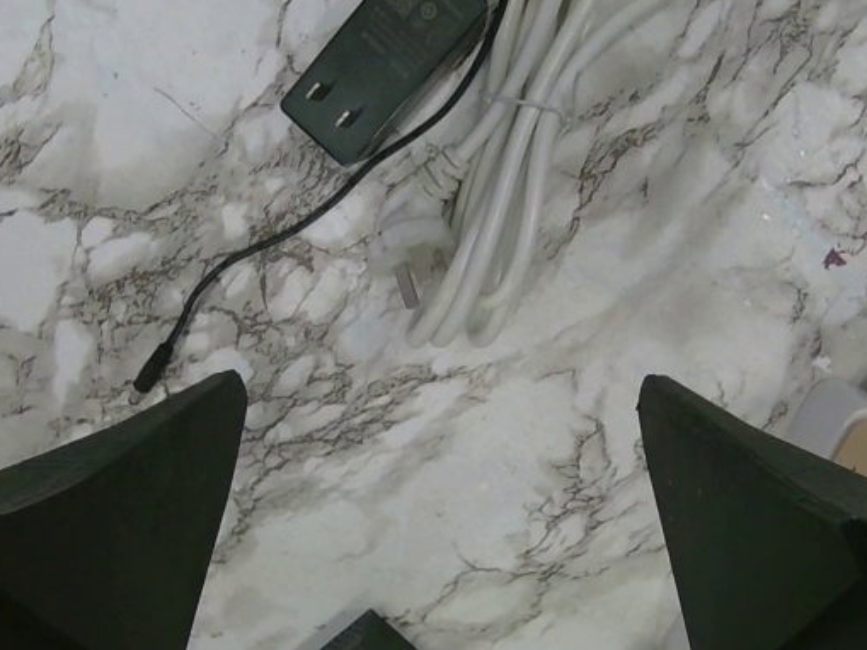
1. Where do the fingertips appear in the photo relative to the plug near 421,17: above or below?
The fingertips appear below the plug near 421,17 in the photo.
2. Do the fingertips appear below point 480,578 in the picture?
No.
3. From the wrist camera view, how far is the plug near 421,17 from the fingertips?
13.4 centimeters from the fingertips.
